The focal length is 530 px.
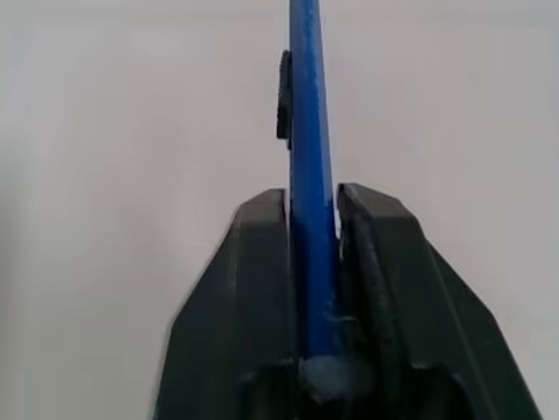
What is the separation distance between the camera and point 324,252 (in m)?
0.075

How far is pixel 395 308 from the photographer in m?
0.062

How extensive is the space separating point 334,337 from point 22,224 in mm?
191

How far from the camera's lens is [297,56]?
0.104 meters

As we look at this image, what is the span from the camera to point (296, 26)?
11.1 cm

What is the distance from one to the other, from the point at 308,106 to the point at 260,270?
0.130 feet

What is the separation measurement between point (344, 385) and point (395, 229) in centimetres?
2.2

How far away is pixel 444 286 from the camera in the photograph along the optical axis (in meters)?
0.066

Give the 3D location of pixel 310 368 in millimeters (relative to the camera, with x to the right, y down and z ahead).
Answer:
(4, 19, 64)

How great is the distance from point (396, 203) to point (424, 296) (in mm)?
19

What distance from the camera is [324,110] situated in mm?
97

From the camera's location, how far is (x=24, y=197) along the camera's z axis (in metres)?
0.229

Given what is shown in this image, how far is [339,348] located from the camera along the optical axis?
0.217ft

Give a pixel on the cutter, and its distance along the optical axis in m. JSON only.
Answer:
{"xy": [308, 86], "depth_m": 0.098}

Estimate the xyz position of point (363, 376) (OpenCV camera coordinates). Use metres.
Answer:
(0.010, 0.020, 0.063)
